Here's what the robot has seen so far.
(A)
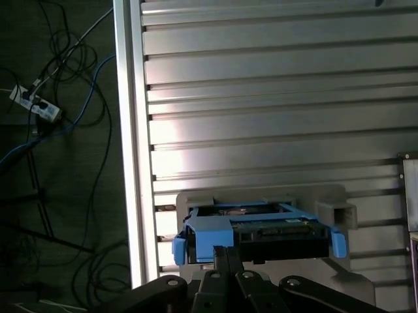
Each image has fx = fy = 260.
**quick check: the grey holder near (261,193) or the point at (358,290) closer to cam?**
The point at (358,290)

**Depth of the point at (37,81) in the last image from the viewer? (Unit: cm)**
115.3 centimetres

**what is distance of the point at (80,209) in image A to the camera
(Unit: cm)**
116.3 centimetres

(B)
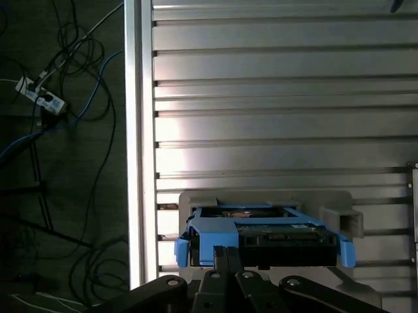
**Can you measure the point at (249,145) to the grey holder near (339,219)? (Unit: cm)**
13.5 centimetres

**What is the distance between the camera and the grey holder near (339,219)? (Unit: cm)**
28.3 centimetres

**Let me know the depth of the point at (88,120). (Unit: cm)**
116.3 centimetres

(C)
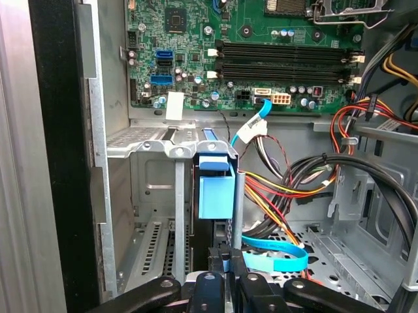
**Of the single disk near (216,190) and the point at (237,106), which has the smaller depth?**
The single disk near (216,190)

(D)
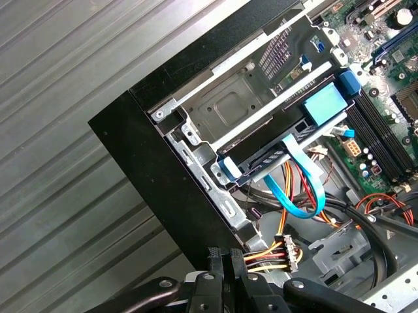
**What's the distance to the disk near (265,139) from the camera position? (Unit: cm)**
19.0 centimetres

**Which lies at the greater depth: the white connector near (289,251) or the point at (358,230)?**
The point at (358,230)

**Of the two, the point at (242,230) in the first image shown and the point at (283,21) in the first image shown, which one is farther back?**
The point at (283,21) in the first image shown

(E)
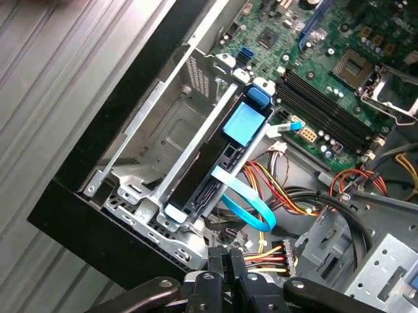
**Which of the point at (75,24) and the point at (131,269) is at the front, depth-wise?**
The point at (131,269)

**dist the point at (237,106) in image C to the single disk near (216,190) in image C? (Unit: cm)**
15.1 centimetres

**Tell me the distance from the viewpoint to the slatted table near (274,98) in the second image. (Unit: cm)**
33.2 centimetres

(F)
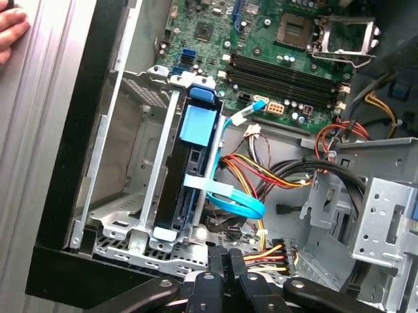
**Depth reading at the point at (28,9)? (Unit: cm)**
34.2 centimetres

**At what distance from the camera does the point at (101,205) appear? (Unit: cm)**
25.2 centimetres

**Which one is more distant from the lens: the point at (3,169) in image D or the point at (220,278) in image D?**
The point at (3,169) in image D

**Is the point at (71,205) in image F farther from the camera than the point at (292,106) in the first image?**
No

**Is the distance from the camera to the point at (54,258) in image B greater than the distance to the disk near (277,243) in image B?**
Yes

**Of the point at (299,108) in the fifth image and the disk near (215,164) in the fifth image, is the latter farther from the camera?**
No

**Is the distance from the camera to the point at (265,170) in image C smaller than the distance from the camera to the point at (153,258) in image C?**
No

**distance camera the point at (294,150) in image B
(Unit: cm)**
33.1 centimetres

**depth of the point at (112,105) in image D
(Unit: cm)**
16.9 centimetres

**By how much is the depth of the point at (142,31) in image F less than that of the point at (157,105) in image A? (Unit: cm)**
7.5 centimetres

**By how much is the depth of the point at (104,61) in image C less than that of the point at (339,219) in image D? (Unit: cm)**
11.4 centimetres

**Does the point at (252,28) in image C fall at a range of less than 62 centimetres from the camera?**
Yes

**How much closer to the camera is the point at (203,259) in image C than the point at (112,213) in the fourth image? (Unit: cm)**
18.2 centimetres

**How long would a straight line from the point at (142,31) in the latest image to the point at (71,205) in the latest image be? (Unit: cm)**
18.9 centimetres

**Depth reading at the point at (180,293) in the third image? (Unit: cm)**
9.9 centimetres

